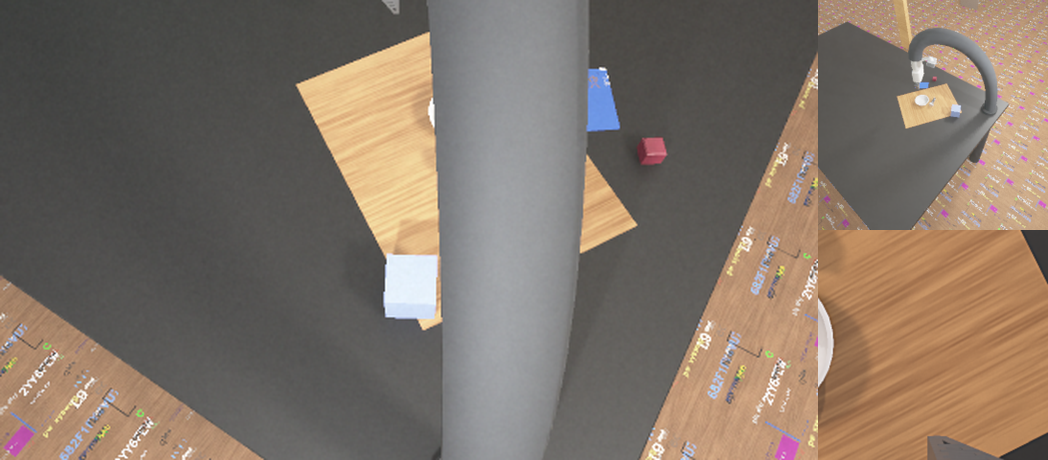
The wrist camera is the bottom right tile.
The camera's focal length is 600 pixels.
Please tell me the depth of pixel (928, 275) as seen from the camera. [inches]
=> Pixel (928, 275) sits about 13.1 in away.
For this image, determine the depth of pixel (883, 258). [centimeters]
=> Depth: 32.8 cm.
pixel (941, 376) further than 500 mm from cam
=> No.
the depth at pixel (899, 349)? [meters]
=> Maybe 0.343 m.
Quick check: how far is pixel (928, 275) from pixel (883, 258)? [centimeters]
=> About 2.6 cm apart.
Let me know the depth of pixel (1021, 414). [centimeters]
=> Maybe 36.3 cm.
